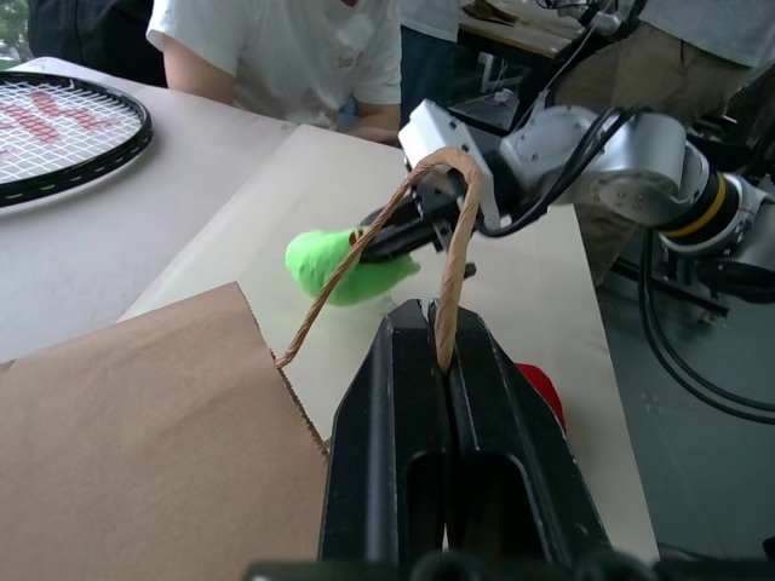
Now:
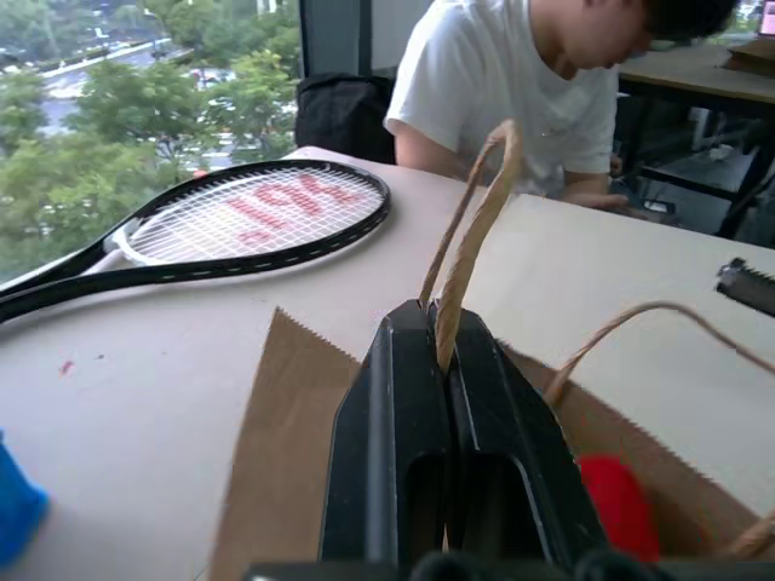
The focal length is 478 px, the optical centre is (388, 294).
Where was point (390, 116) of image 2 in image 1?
[152, 27]
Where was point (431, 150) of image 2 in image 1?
[205, 72]
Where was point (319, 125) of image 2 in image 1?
[61, 30]
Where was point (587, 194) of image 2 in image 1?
[376, 128]
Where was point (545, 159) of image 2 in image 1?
[335, 90]
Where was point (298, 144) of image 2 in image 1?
[33, 53]
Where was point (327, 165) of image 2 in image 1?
[70, 82]
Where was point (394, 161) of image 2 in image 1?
[163, 83]
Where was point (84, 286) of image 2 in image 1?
out of view
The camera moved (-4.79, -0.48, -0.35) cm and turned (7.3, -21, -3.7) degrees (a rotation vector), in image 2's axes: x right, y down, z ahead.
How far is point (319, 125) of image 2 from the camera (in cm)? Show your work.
Same point in image 1: (61, 30)
Lens distortion: too large to triangulate
Estimated depth ≈ 86.9 cm
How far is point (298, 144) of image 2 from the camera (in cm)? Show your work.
Same point in image 1: (33, 53)
Lens distortion: too large to triangulate
Estimated depth ≈ 87.6 cm
